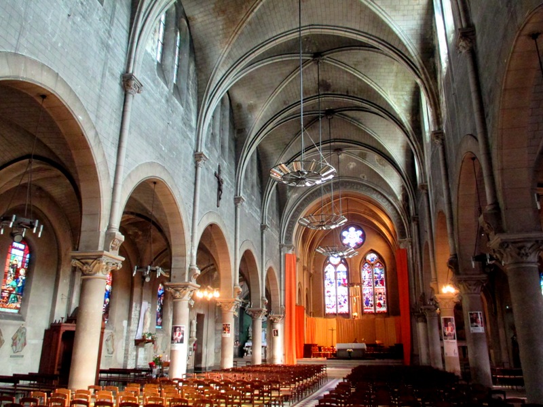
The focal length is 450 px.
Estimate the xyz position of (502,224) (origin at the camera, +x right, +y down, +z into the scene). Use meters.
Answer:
(4.63, 0.41, 8.93)

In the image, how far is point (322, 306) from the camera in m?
42.7

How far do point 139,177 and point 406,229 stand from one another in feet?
70.6

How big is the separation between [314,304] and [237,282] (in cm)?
2386

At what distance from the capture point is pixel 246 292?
4138 cm

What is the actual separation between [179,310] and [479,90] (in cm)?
1121

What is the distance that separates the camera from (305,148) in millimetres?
28078

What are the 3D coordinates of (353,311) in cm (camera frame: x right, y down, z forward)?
(764, 1011, 4166)

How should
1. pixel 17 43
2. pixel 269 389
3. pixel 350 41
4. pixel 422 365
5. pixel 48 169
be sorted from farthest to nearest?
pixel 422 365, pixel 350 41, pixel 48 169, pixel 269 389, pixel 17 43

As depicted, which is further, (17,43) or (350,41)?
(350,41)

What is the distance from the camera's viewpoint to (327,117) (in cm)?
2583

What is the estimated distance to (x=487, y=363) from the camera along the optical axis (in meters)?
12.7

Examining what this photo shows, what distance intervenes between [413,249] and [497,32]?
20.5m

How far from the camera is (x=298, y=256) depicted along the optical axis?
119 feet

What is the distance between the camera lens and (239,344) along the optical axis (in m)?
40.6

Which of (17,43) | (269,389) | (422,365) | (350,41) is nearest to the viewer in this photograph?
(17,43)

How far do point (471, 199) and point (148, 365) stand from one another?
19.5 meters

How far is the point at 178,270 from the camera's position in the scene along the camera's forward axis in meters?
15.3

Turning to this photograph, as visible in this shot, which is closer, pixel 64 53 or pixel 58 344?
pixel 64 53

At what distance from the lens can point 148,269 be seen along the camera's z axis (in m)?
14.2

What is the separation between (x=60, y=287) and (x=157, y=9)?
447 inches

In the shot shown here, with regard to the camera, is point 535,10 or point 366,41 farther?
point 366,41

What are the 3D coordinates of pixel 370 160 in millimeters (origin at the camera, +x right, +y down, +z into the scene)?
(6619, -2869, 29703)
